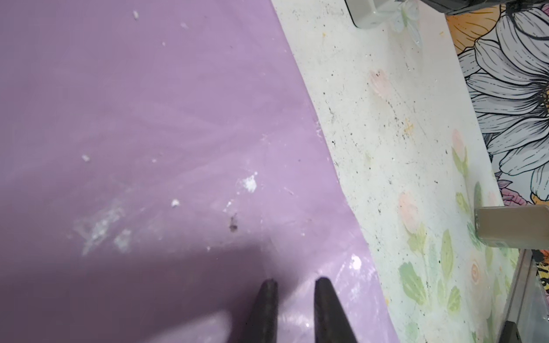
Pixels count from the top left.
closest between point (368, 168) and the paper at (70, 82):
the paper at (70, 82)
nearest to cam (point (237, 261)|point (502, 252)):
point (237, 261)
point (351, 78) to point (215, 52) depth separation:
0.176 m
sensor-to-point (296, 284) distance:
0.106 m
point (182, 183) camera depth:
0.085 m
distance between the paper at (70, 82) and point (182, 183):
0.035 m
